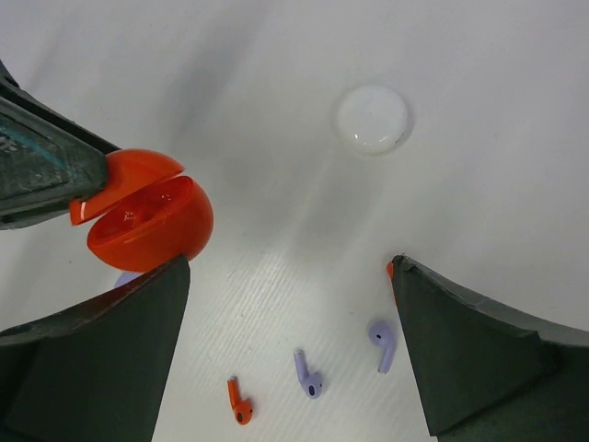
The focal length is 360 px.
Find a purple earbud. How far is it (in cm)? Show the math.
Position in the image: (381, 333)
Opposite edges: (378, 322), (390, 368)
Size in pixels = sqrt((390 - 378)^2 + (368 - 322)^2) = 48 px
Actual size: about 3.0 cm
Depth = focal length * actual size / size in pixels = 360 * 3.0 / 48 = 22.5 cm
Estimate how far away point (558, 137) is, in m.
0.23
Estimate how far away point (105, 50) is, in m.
0.33
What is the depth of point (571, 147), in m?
0.23
